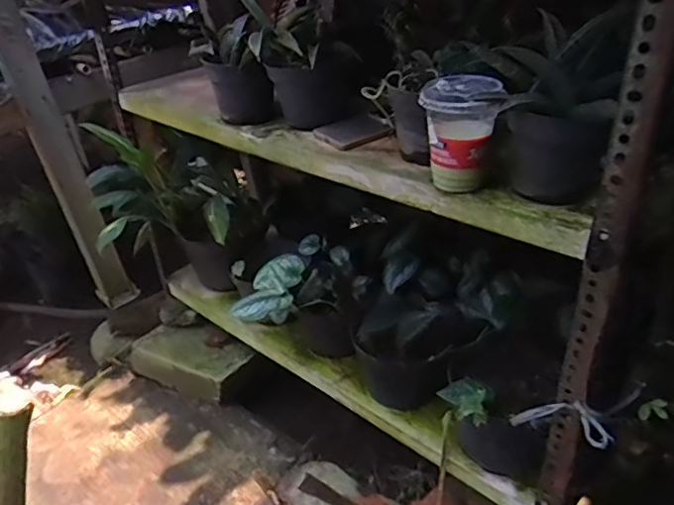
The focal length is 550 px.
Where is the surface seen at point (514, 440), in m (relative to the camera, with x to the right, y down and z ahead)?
(0.249, 0.263, 0.778)

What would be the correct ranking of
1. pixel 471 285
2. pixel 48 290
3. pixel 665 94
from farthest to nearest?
pixel 48 290 > pixel 471 285 > pixel 665 94

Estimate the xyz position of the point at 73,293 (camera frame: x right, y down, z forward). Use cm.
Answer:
(-81.5, 12.7, 171.8)

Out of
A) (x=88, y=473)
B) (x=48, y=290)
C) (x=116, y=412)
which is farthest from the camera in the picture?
(x=48, y=290)

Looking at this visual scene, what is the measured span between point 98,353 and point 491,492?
3.428 feet

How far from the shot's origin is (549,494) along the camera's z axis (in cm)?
76.8

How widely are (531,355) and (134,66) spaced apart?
3.664 ft

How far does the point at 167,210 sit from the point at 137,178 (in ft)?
0.295

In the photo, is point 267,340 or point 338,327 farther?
point 267,340

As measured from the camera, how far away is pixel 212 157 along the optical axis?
4.100 feet

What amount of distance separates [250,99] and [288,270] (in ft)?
0.968

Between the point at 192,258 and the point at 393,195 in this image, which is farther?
the point at 192,258

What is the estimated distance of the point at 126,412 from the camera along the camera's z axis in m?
1.186

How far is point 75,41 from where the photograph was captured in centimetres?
121.9

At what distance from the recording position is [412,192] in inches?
26.68

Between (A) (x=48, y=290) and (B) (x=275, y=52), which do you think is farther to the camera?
(A) (x=48, y=290)

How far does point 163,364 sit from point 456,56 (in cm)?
92.9

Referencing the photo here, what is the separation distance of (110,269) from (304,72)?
88.4 cm

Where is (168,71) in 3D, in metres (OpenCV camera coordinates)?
(-0.421, -0.451, 1.383)

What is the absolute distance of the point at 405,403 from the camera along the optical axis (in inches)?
37.05

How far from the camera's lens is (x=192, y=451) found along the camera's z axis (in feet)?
3.579

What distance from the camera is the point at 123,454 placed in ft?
3.640

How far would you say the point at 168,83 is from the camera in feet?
3.900
